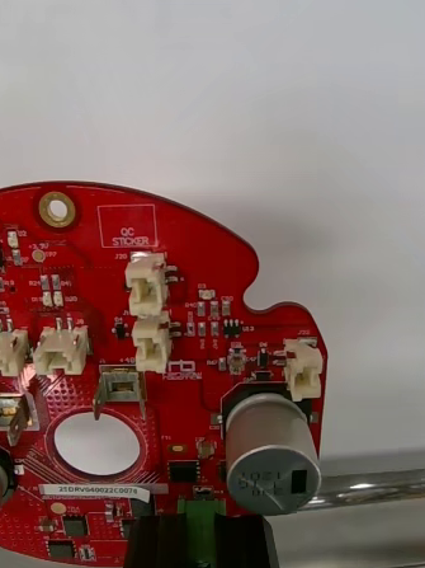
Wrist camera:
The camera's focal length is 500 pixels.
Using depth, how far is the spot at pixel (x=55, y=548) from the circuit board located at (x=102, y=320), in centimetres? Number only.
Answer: 6.4
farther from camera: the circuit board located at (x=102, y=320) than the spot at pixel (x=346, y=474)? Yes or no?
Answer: no
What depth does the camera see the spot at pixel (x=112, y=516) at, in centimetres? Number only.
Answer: 11.6
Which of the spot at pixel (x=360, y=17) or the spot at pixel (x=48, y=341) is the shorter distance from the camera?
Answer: spot at pixel (x=48, y=341)
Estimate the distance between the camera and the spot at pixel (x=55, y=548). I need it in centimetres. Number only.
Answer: 11.9
